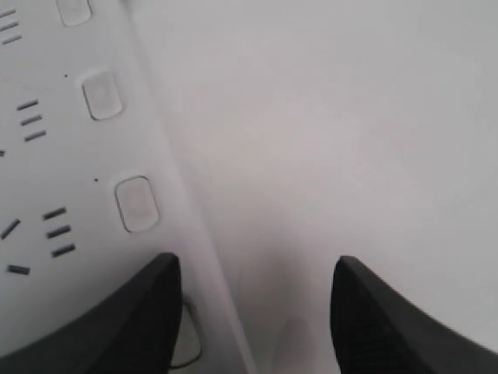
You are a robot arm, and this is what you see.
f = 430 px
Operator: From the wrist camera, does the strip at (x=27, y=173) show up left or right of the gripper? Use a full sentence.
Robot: The lateral correction needed for the strip at (x=27, y=173) is to the left.
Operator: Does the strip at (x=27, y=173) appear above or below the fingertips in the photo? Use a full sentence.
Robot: The strip at (x=27, y=173) appears above the fingertips in the photo.
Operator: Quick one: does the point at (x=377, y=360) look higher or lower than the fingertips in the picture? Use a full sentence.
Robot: In the picture, the point at (x=377, y=360) appears lower than the fingertips.
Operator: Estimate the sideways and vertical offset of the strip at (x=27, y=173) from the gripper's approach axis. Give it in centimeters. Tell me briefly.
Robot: Go 6.9 cm left and 3.2 cm up.
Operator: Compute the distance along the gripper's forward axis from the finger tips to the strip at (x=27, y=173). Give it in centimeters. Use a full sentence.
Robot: Counting only the direction the gripper points, the strip at (x=27, y=173) is ahead of the jaw tips by 2.5 cm.
